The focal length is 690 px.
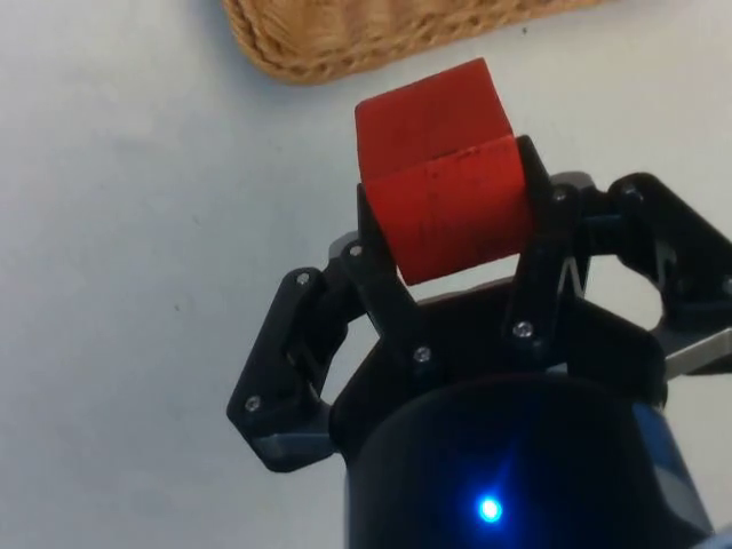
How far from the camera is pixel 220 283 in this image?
479 millimetres

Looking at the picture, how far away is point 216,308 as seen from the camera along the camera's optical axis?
1.602 feet

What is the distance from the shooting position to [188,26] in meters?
0.40

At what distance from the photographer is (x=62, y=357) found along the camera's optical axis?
0.49 metres

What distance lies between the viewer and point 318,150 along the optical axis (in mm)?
441

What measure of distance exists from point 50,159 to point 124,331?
128 mm

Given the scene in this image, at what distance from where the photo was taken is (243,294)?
485 millimetres

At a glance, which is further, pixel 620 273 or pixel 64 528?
pixel 64 528

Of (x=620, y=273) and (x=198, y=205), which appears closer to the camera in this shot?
(x=198, y=205)

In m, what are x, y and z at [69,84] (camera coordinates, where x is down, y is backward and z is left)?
(-0.116, -0.402, 0.171)

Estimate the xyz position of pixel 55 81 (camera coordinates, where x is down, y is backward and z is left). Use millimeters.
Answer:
(-117, -400, 178)

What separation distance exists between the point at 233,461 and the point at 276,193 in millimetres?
233

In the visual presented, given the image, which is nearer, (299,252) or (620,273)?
(299,252)

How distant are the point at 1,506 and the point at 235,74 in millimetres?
390

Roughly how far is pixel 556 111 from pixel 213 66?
8.45 inches

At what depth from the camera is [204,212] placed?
0.45 m

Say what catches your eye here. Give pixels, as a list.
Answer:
- cube (440, 169)

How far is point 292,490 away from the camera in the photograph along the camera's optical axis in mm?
585
